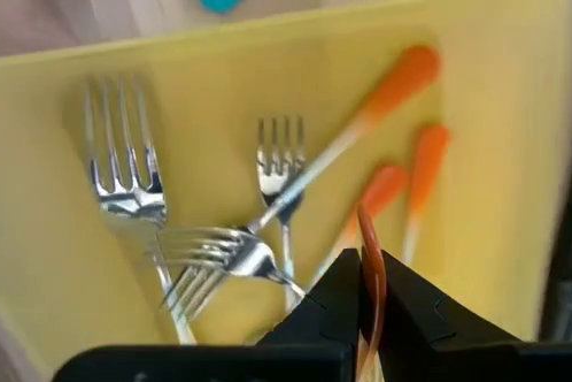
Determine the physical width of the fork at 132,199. 2.8cm wide.
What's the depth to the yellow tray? Close to 16.5cm.
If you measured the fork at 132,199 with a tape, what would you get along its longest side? About 6.3cm.
